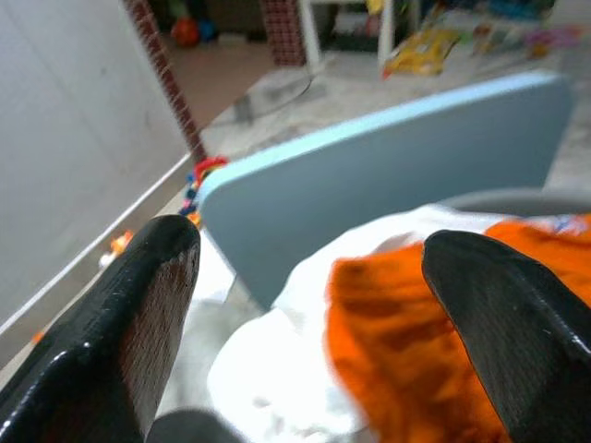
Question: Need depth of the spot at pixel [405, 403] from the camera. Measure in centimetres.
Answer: 17.0 centimetres

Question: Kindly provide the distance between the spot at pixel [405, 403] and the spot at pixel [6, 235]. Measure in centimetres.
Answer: 117.1 centimetres

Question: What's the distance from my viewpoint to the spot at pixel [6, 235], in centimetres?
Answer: 99.7 centimetres

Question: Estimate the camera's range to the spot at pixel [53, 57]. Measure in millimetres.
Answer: 988 millimetres

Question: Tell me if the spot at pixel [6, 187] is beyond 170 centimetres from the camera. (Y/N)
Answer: N

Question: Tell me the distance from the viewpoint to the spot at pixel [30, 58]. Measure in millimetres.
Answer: 946 millimetres

